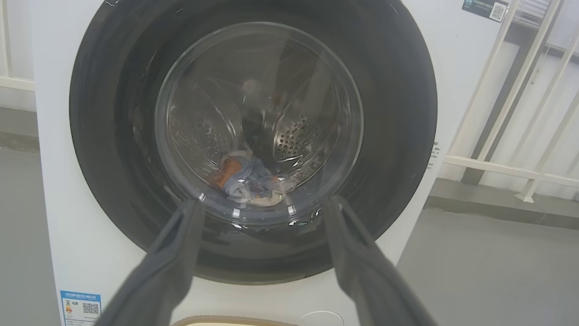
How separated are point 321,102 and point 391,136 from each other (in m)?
0.107

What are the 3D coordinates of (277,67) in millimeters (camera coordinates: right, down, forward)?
(-16, -128, 424)

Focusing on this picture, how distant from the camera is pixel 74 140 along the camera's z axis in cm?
36.7

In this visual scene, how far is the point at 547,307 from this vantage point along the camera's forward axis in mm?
963

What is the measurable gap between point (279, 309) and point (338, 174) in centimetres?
28.1

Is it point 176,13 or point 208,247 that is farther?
point 208,247

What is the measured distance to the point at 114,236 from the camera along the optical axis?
0.454 metres

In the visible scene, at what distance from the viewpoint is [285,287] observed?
54.7 cm

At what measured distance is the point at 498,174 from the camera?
160.0cm

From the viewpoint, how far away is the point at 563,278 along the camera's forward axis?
3.746 feet

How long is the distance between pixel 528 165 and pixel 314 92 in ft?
5.177

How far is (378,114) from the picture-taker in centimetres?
43.0

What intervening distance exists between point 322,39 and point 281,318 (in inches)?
19.11

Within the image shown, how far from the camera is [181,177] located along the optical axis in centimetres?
46.3

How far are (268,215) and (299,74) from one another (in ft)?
0.735

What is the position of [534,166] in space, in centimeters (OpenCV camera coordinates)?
(118.7, 1.6, 154.6)

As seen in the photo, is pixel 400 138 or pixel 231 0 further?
pixel 400 138

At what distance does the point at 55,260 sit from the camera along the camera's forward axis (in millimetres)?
458

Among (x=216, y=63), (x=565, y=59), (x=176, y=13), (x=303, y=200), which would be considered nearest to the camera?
(x=176, y=13)

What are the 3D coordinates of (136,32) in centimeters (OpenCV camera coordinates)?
(-16.8, -14.3, 33.7)

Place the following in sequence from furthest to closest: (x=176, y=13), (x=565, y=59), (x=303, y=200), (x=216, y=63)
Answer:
(x=565, y=59) > (x=303, y=200) > (x=216, y=63) > (x=176, y=13)

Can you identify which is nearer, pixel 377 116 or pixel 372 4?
pixel 372 4

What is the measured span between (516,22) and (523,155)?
0.612 m
